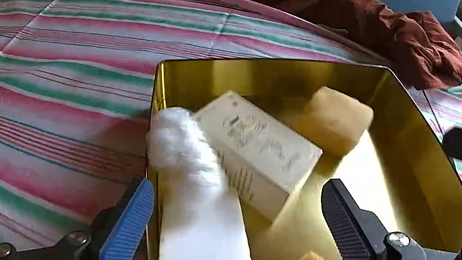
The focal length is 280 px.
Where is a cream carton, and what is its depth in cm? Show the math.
Position in the image: (261, 146)
Opposite edges: (194, 115), (300, 188)
Size in pixels = √((300 − 194)² + (188 − 115)²) = 129 px
Actual size ≈ 9.8 cm
Distance from the camera = focal length × actual size / size in pixels = 280 × 9.8 / 129 = 21.3 cm
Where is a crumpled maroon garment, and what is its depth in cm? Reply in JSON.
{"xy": [388, 28], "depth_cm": 38.8}
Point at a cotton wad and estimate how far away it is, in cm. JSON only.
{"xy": [178, 143], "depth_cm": 19.3}
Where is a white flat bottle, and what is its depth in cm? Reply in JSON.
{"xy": [203, 248], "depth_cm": 16.0}
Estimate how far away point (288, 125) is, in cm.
29.4
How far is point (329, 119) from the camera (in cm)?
26.2
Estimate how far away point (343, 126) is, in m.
0.26
